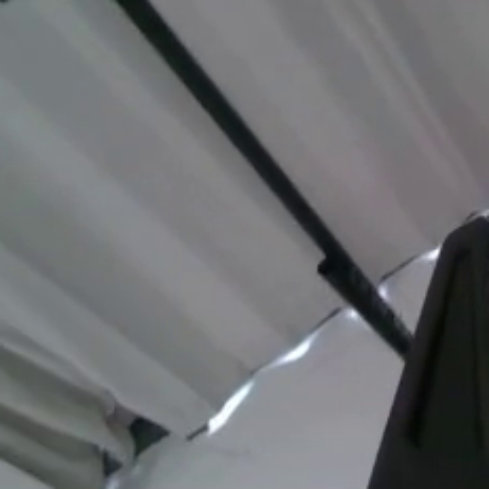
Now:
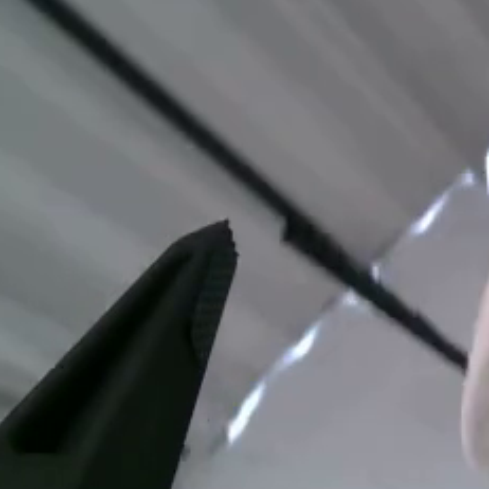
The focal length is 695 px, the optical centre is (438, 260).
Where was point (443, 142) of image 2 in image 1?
[471, 178]
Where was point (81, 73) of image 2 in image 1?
[137, 56]
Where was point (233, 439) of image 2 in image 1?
[213, 430]
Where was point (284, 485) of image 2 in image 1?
[257, 487]
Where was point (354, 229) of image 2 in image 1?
[372, 251]
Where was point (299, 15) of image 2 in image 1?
[356, 36]
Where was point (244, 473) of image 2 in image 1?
[221, 466]
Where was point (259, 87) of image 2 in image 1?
[304, 97]
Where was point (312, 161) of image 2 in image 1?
[341, 176]
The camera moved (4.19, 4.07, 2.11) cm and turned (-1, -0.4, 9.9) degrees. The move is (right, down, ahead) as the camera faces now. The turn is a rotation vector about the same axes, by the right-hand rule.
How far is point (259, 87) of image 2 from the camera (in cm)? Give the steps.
Same point in image 1: (304, 97)
Lens distortion: small
With the camera's turn undone = (304, 97) rotated by (1, 0.4, -9.9) degrees = (281, 110)
Disparity in y = 110 - 87 = 23 px
Pixels from centre = 110 - 260 = -150 px
Depth = (focal length * move down - pixels from centre * move ahead) / disparity = (695 * 4.07 - (-150) * 2.11) / 23 = (2828.65 - (-316.5)) / 23 = 3145.15 / 23 = 136.7 cm
